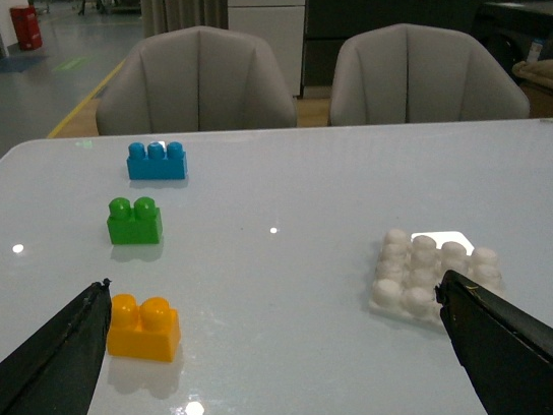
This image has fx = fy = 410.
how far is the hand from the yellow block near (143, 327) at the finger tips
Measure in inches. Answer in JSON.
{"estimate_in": 11.6}
